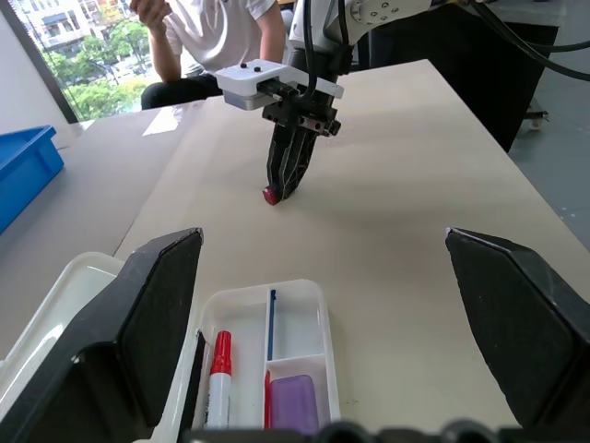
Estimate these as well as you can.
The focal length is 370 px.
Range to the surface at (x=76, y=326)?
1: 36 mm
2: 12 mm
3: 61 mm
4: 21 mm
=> 3
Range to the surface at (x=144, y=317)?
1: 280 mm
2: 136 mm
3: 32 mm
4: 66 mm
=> 4
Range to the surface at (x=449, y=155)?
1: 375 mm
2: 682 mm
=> 1
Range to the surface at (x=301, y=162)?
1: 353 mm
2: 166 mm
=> 1
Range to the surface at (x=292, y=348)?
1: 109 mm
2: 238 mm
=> 2
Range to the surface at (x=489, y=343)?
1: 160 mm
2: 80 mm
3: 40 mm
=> 2
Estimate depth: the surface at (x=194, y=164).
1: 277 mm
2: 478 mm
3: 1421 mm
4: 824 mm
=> 2
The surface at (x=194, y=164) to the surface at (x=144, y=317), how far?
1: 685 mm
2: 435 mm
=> 2
